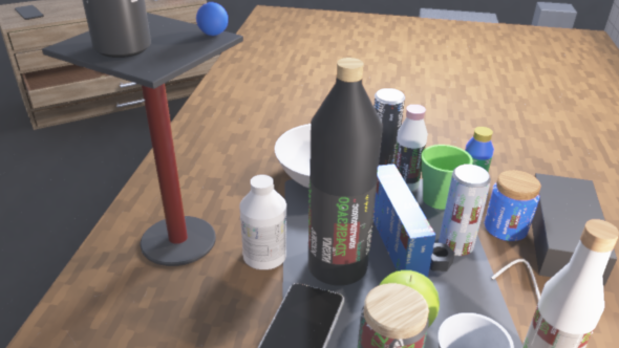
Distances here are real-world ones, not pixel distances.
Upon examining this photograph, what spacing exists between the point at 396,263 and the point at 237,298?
0.756 ft

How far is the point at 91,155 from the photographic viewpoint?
88.12 inches

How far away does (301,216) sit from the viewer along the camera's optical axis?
35.74 inches

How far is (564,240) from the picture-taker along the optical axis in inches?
31.07

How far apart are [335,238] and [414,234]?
10.7 cm

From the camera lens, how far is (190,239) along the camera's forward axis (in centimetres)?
84.9

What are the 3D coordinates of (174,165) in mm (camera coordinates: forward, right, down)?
(772, -183, -12)

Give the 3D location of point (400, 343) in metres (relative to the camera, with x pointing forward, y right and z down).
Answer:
(0.543, 0.089, 0.166)

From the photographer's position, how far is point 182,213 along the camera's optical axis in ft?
2.685

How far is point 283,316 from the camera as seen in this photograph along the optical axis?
28.44 inches

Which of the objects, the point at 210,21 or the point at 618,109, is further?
the point at 618,109

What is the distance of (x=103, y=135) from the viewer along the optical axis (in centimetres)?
236.6

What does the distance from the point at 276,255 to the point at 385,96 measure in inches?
13.93

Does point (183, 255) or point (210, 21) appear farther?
point (183, 255)

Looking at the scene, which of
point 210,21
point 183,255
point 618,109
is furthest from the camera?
point 618,109

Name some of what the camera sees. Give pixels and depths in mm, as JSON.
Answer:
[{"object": "box", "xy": [563, 221], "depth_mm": 825}, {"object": "bottle", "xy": [343, 178], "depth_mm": 678}]

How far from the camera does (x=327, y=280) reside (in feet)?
2.554

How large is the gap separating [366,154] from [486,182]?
20.2 cm
